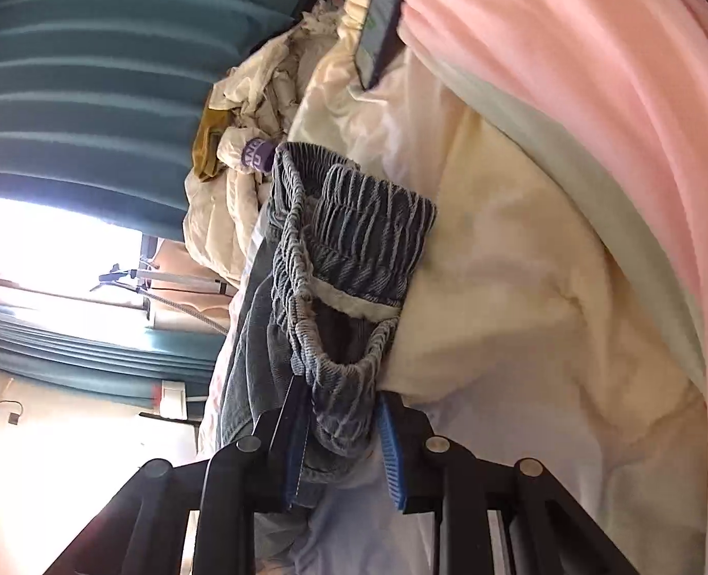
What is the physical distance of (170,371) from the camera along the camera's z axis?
1662 millimetres

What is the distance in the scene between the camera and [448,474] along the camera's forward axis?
0.207 ft

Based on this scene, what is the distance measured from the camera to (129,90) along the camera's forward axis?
2.658ft

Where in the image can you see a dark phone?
[381,18]

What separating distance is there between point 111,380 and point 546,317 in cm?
224.2

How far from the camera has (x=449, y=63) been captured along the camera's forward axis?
13.4cm

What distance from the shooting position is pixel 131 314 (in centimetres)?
154.3

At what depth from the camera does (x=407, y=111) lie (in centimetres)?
21.8

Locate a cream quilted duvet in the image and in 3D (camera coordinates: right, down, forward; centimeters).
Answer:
(538, 317), at (7.2, 1.1, 10.7)

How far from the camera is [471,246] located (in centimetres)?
12.7

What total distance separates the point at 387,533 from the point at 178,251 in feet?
4.850

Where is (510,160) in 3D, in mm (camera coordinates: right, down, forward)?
(69, -56, 117)

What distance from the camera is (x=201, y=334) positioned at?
1.713 metres

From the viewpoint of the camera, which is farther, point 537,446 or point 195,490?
point 537,446

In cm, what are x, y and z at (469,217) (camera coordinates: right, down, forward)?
(5.2, -3.2, 13.5)

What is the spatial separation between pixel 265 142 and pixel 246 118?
15.5cm

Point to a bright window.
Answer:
[55,244]

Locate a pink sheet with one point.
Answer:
(615, 85)

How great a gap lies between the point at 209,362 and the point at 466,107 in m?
1.898

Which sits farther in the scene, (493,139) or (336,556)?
(336,556)

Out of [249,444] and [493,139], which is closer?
[249,444]
